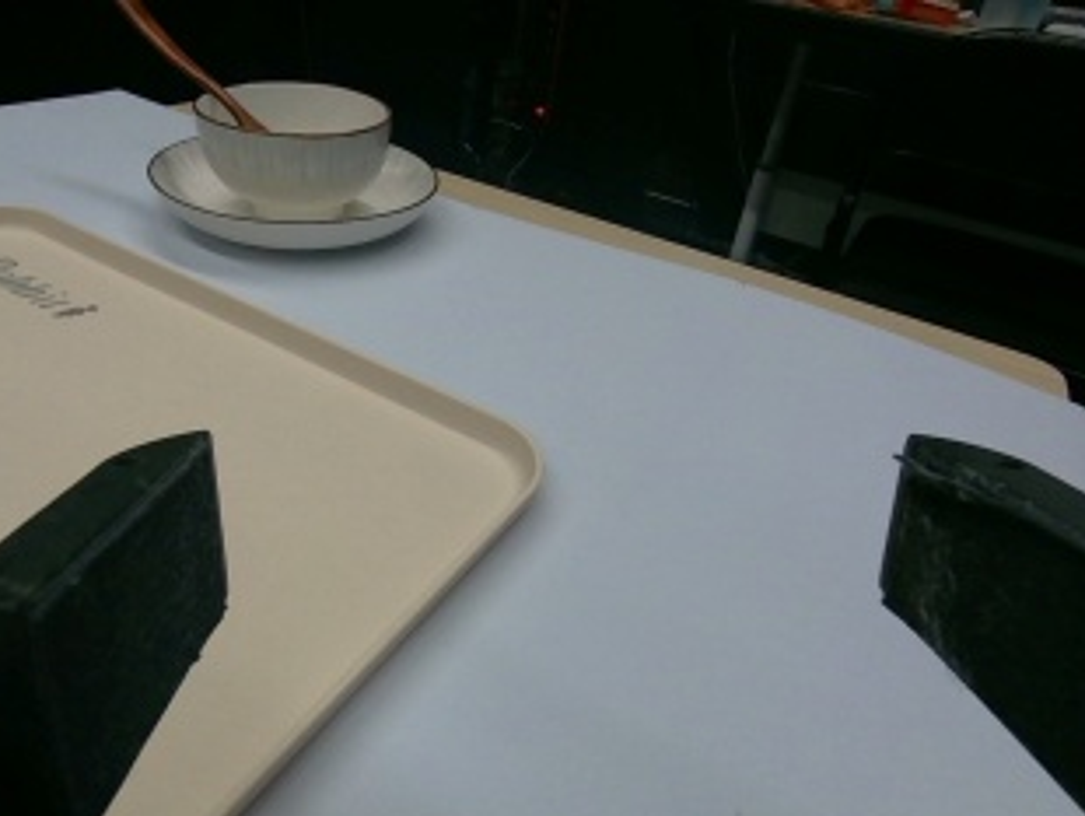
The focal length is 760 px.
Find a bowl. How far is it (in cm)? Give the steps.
Position in the image: (302, 166)
Endpoints: (204, 150), (386, 150)
Apparent size = 386 − 204 = 182 px
Real size ≈ 10.3 cm
Distance from the camera = focal length × real size ÷ apparent size = 760 × 10.3 ÷ 182 = 43.0 cm
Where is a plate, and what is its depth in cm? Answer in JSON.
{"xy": [400, 194], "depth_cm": 49.3}
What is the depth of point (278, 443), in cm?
30.5
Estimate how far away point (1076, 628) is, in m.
0.069
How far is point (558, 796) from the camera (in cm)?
20.1
